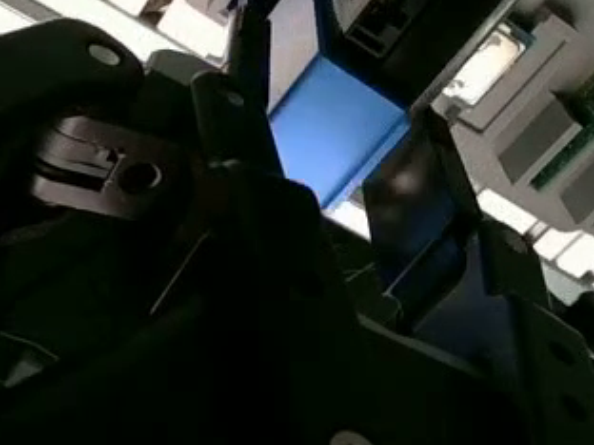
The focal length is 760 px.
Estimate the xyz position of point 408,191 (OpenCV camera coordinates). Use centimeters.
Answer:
(2.0, -0.6, 14.0)

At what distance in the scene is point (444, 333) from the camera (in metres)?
0.11

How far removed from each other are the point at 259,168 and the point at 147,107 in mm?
21

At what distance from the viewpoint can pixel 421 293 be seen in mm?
125

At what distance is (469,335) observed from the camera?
0.346ft

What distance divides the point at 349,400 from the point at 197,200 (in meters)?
0.04

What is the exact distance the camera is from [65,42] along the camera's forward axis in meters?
0.10

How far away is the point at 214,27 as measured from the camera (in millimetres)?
289

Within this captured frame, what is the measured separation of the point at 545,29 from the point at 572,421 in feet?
0.73

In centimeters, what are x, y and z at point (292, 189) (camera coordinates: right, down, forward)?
(-0.1, -0.4, 9.7)

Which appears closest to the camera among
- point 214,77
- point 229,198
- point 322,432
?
point 322,432

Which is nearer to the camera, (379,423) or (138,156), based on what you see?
(379,423)

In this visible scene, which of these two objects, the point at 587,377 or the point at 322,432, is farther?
the point at 587,377

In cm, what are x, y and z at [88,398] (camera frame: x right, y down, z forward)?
(-1.9, 1.6, 6.9)

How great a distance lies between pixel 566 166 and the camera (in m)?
0.29

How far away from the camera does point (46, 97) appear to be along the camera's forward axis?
93 millimetres

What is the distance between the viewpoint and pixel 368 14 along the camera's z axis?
0.426 ft

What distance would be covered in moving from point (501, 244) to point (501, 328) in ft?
0.08

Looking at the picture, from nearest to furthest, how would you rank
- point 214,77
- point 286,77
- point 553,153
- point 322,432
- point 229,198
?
point 322,432
point 229,198
point 214,77
point 286,77
point 553,153

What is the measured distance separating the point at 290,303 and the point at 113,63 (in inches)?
1.91

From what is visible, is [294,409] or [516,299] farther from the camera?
[516,299]

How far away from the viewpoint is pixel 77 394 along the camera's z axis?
69mm

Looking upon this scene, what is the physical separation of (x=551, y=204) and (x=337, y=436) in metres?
0.29
